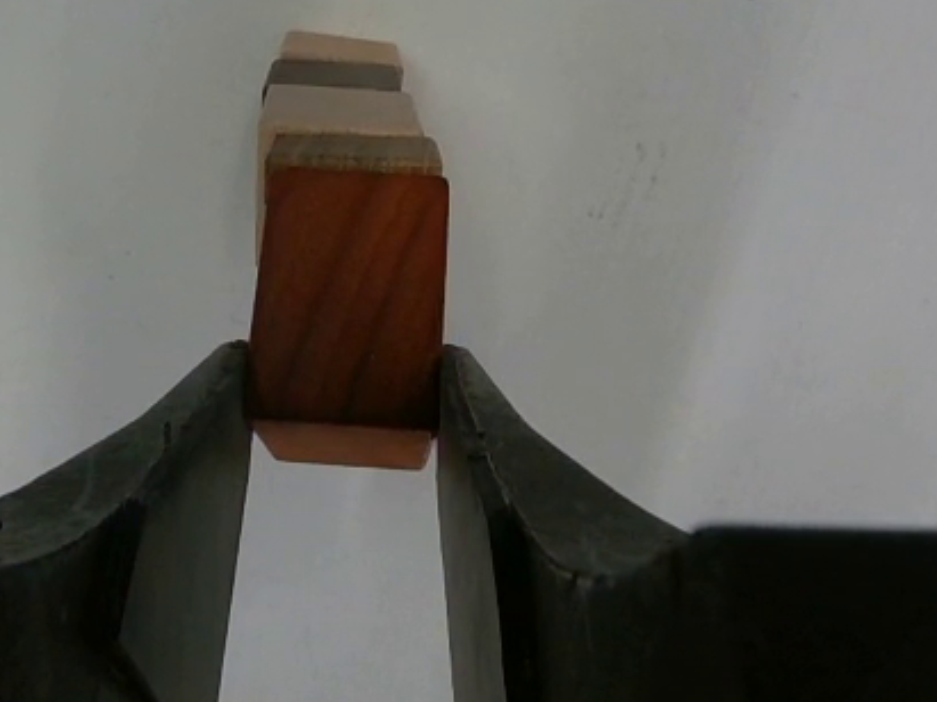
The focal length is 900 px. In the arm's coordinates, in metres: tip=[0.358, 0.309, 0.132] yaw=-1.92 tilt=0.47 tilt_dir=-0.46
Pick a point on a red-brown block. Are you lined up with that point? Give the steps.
Red-brown block: pixel (354, 240)
Going straight down, the gripper lands at: (344, 364)
Error right in the picture ~ 0.002 m
Error up in the picture ~ 0.021 m
Picture right, in the arm's axes = (cos(yaw), sin(yaw)) = (cos(-1.92), sin(-1.92)) = (-0.342, -0.940)
Picture up, in the arm's axes = (-sin(yaw), cos(yaw)) = (0.940, -0.342)
Move = error right * picture right + error up * picture up = 0.002 * (-0.342, -0.940) + 0.021 * (0.940, -0.342) = (0.019, -0.009) m
New position = tip + move = (0.358, 0.309) + (0.019, -0.009) = (0.377, 0.300) m
Distance to move = sqrt(0.019**2 + (-0.009)**2) = 0.021 m
Lined up (within 0.02 m)? 0.021 >= 0.02, so no
